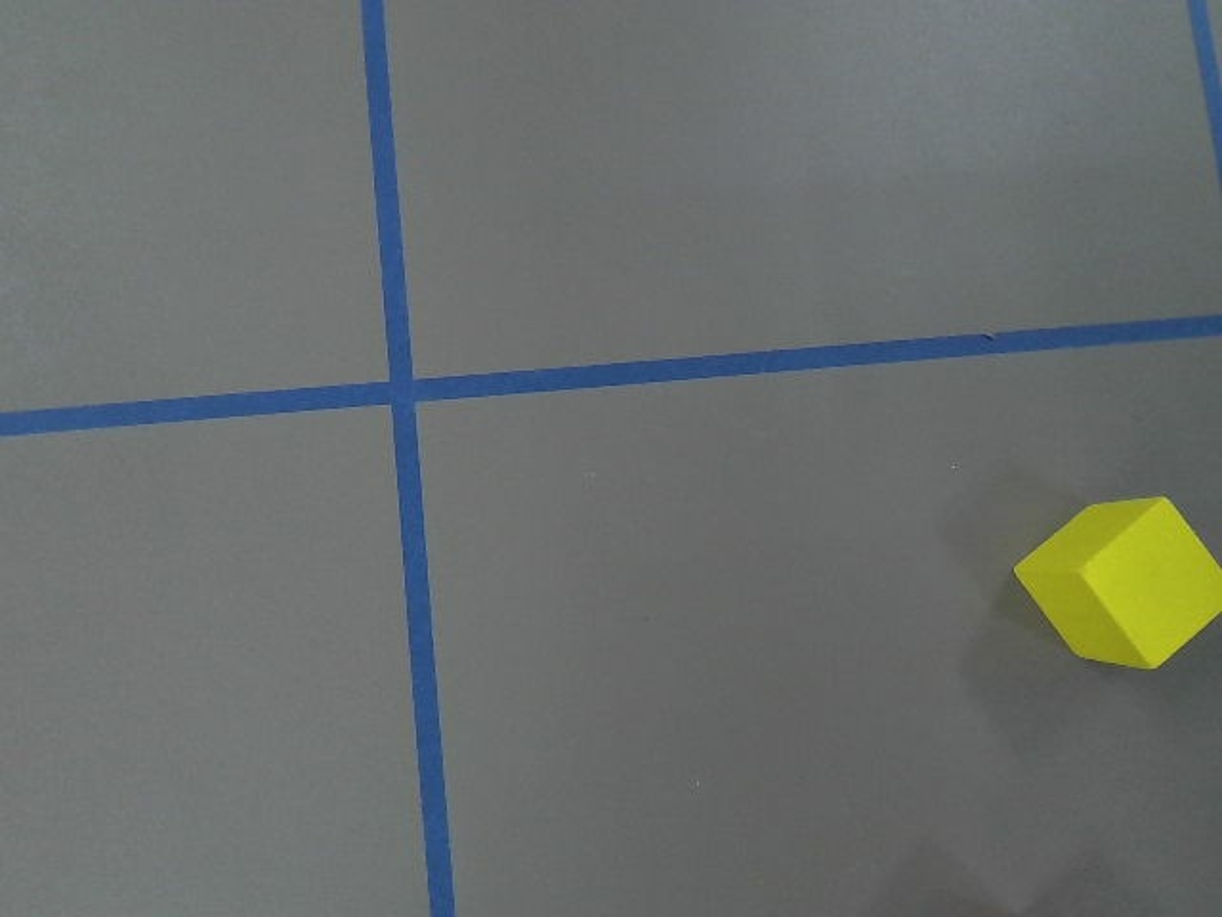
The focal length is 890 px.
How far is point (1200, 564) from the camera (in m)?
0.351
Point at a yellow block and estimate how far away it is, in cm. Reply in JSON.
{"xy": [1127, 581], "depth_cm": 34.8}
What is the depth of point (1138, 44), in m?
0.431
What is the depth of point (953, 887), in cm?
38.2
